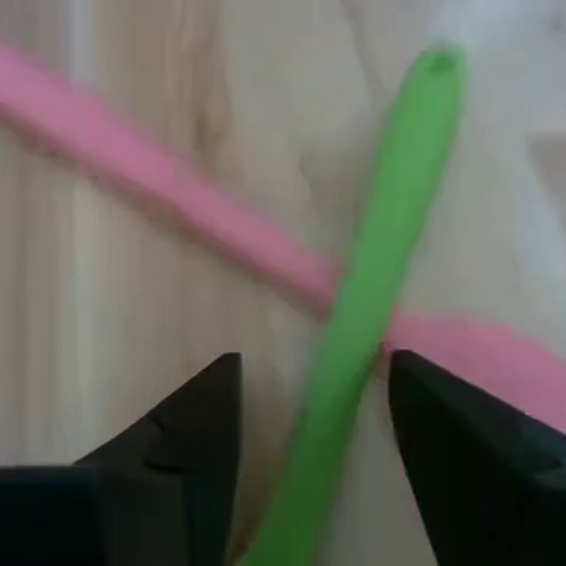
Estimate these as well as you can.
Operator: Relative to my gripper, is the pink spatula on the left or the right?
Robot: right
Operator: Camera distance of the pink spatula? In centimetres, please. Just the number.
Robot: 11.9
